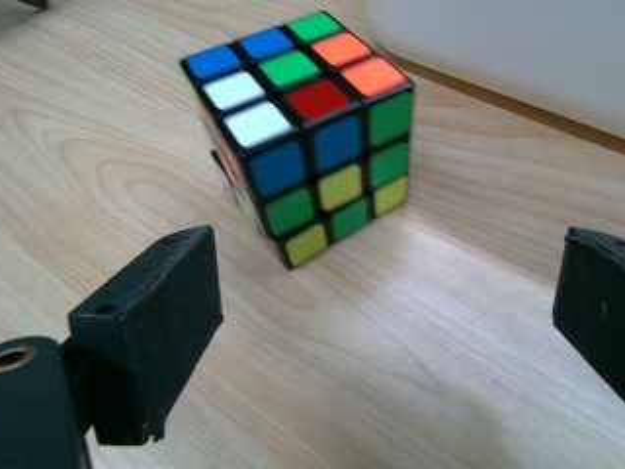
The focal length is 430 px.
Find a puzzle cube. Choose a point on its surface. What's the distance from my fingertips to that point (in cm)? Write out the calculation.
Where the fingertips would meet: pixel (386, 259), depth ≈ 11.2 cm
Puzzle cube: pixel (305, 137), depth ≈ 11.6 cm
Forward = object depth - fingertip depth = 11.6 - 11.2 = 0.4 cm
Right of the fingertips ≈ -2.2 cm
Down from the fingertips ≈ -3.3 cm
Straight-line distance = √(forward² + right² + down²) = √(0.4² + (-2.2)² + (-3.3)²) = 4.0 cm
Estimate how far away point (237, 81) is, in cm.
12.8
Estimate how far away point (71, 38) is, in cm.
26.3
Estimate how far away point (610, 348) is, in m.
0.078
